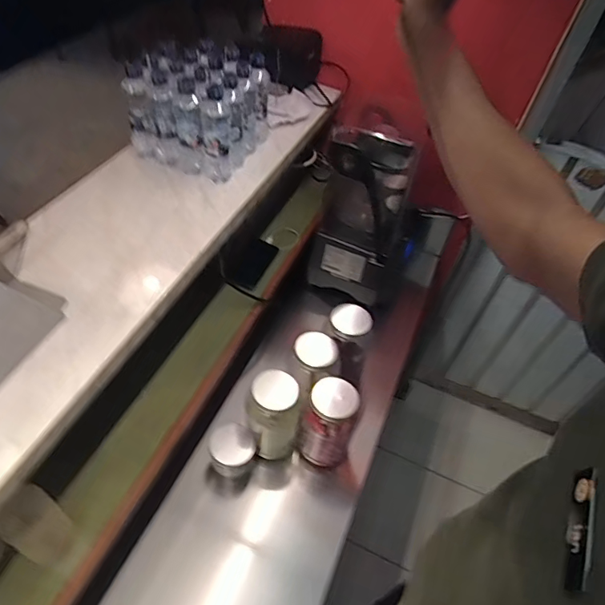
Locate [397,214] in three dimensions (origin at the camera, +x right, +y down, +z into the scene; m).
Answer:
(0.287, -0.267, 1.416)

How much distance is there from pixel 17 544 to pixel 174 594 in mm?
1170

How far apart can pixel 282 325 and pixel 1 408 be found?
3.213 feet

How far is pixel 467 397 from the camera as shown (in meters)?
2.353

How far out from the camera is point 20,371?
61.8 cm

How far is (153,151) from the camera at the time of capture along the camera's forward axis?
1019 mm

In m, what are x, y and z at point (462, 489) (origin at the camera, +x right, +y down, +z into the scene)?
(0.701, 0.819, 2.076)

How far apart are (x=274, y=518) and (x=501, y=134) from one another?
5.248ft

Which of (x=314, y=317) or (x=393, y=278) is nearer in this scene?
(x=393, y=278)

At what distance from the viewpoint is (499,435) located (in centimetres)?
238.9

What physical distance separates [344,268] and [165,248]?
60.6cm

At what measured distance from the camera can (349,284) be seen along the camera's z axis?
1.355 meters

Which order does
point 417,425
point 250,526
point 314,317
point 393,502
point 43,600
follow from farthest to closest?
point 417,425 > point 393,502 > point 250,526 > point 314,317 > point 43,600

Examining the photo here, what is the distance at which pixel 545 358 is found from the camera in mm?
1885

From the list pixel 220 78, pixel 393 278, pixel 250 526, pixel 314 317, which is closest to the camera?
pixel 220 78

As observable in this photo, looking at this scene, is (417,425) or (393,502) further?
(417,425)

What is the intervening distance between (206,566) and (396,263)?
49.84 inches

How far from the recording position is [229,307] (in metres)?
1.044

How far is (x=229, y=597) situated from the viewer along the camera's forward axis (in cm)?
165.7

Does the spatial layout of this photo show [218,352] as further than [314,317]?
No

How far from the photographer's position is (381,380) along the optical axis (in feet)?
6.232

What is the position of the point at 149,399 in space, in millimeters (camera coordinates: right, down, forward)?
(-308, 194, 914)

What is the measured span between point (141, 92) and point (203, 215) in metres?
0.289
